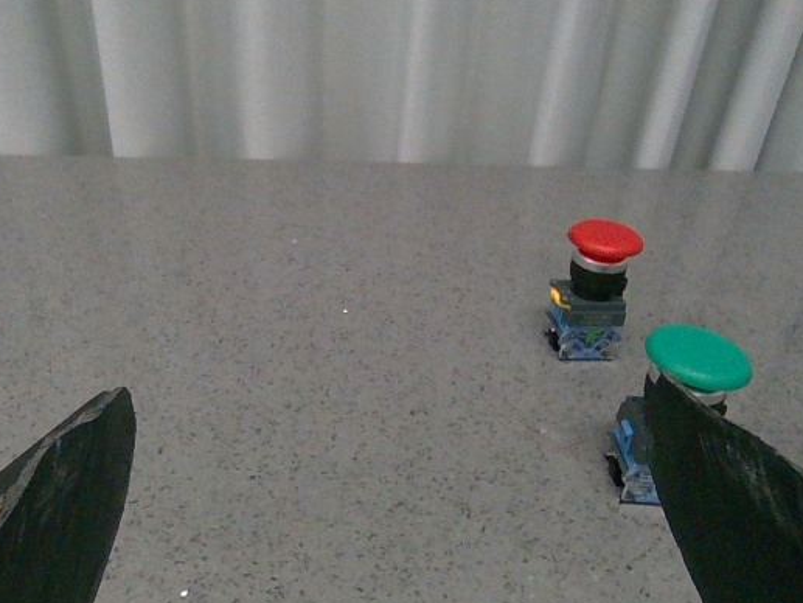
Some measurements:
the way the red-capped button at (608, 243) has to move sideways to be horizontally centred in the shot: left.
Horizontal centring requires the green-capped button at (707, 362) to move toward the left.
Along the image's vertical axis, the green-capped button at (707, 362) is displaced from the red-capped button at (608, 243) in this direction: down.
